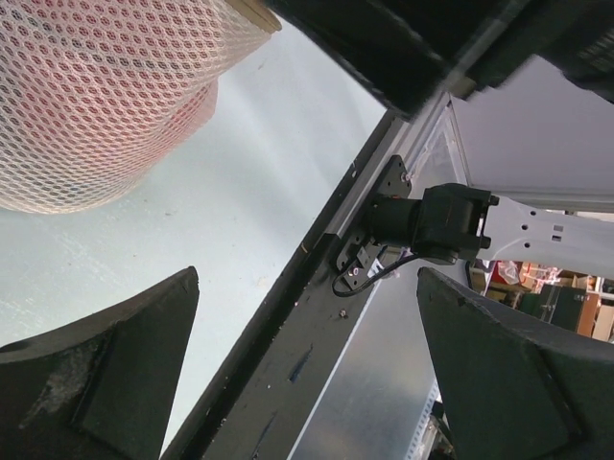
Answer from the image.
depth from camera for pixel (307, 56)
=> 39 cm.
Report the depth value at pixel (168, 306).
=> 12 cm.
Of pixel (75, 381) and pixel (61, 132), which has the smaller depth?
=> Pixel (75, 381).
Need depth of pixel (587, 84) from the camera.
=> 15 cm.
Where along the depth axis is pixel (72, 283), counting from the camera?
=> 25 cm.
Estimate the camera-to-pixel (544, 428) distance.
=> 7 cm.
